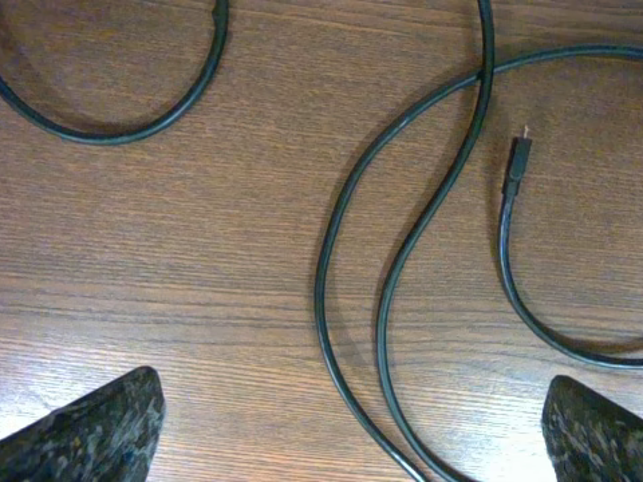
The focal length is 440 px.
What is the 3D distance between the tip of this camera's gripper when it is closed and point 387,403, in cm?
14.5

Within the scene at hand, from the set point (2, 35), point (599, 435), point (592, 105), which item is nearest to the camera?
point (599, 435)

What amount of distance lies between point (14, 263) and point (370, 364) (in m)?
0.193

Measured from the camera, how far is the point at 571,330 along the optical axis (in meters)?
0.218

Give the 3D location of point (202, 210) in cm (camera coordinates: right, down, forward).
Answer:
(-6.0, -1.5, 23.0)

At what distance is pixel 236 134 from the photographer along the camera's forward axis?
225 mm

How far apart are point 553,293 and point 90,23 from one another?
10.75 inches

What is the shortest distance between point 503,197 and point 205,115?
15.6 centimetres

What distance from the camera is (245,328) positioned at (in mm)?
233

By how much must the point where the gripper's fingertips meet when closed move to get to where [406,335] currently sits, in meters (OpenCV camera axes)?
(0.037, 0.016, 0.131)

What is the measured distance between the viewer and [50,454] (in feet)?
0.210

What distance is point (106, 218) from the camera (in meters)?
0.234

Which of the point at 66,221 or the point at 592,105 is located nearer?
the point at 592,105

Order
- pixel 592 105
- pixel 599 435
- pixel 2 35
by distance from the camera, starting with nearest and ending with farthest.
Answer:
pixel 599 435 → pixel 592 105 → pixel 2 35

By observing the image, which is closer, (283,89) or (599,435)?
(599,435)

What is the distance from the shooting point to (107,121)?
23.0cm

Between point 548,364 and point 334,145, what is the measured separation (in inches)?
6.38

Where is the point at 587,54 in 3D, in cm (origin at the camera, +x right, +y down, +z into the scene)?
(13.2, -9.3, 20.3)

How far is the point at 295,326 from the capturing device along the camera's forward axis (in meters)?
0.231

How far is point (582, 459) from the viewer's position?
7.7cm

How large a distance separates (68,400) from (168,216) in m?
0.114

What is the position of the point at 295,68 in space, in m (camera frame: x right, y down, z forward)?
(-0.013, -0.086, 0.220)

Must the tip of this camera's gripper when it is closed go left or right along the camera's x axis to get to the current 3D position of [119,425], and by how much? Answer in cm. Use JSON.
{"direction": "left", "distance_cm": 4.4}

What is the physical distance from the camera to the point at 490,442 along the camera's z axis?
227 millimetres

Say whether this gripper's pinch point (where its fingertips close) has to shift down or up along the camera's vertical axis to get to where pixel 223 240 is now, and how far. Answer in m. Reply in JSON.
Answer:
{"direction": "up", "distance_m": 0.034}

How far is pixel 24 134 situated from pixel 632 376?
343mm
